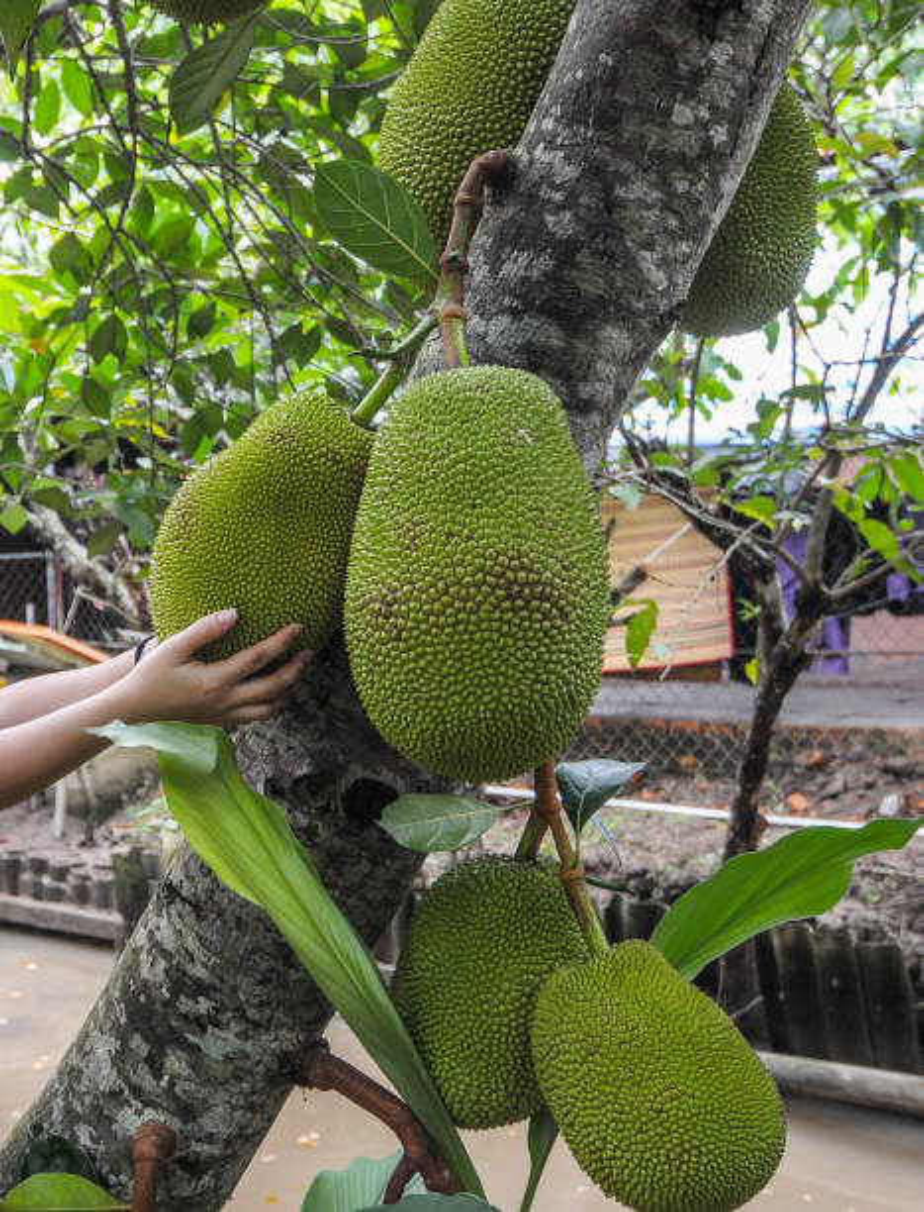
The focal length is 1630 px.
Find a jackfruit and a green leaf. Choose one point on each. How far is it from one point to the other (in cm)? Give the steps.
Jackfruit: at (475, 577), depth ≈ 131.6 cm
Green leaf: at (289, 902), depth ≈ 128.0 cm
Difference in the image plane ≈ 29.4 cm
Depth difference = 131.6 - 128.0 = 3.6 cm
Total distance = sqrt(difference in the image plane^2 + depth difference^2) = sqrt(29.4^2 + 3.6^2) = 29.6 cm
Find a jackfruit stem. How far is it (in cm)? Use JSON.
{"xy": [460, 252], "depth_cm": 142.4}
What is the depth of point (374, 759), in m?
1.448
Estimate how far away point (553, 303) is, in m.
1.411
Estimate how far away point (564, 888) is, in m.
1.457
